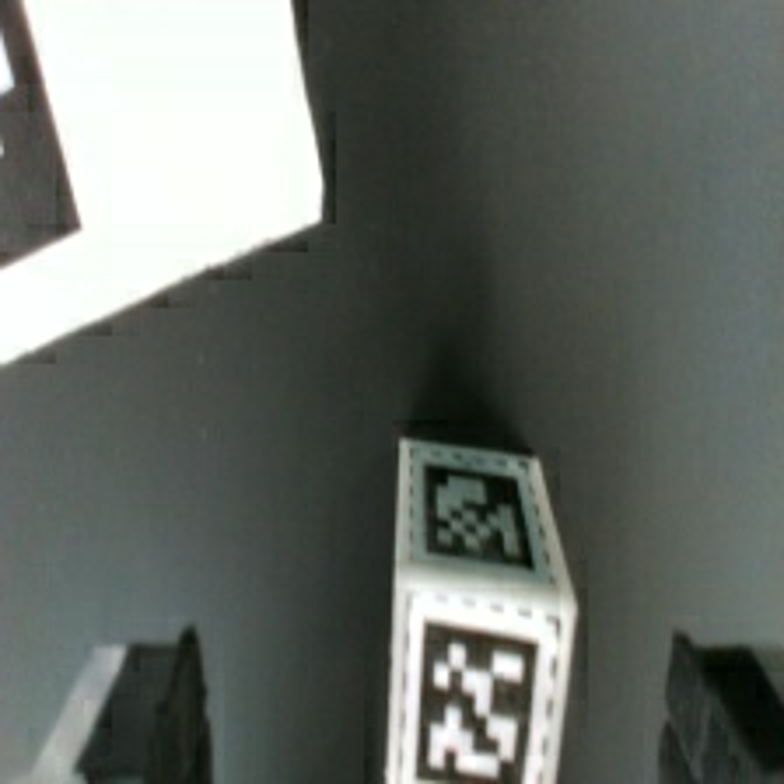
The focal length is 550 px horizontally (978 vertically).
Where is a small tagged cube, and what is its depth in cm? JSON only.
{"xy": [484, 610], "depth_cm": 9.5}
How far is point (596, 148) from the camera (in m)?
0.109
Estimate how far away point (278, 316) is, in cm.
11.8
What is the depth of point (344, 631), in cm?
13.3
